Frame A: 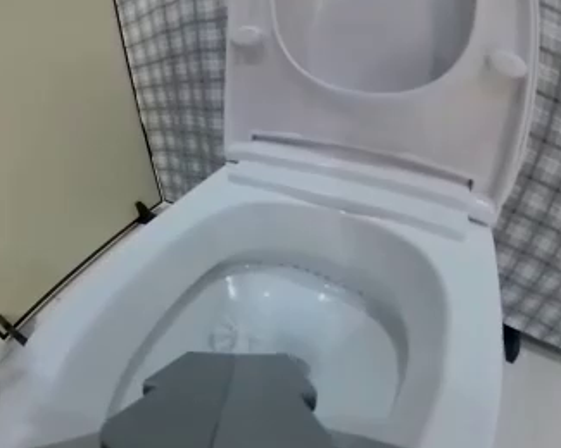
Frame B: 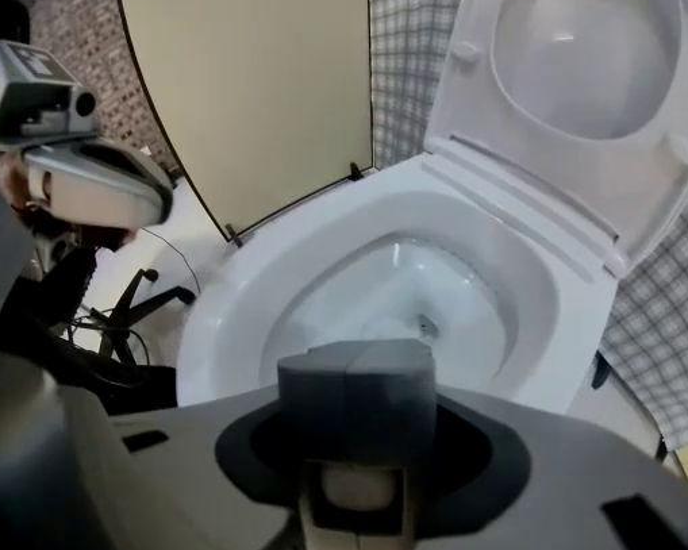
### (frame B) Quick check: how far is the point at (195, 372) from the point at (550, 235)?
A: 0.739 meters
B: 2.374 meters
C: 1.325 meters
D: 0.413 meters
D: 0.413 meters

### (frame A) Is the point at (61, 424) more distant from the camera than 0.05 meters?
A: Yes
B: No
A: Yes

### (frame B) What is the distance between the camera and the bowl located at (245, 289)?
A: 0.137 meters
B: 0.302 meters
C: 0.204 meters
C: 0.204 meters

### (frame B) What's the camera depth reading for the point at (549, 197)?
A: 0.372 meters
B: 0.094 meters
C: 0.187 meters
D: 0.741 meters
C: 0.187 meters

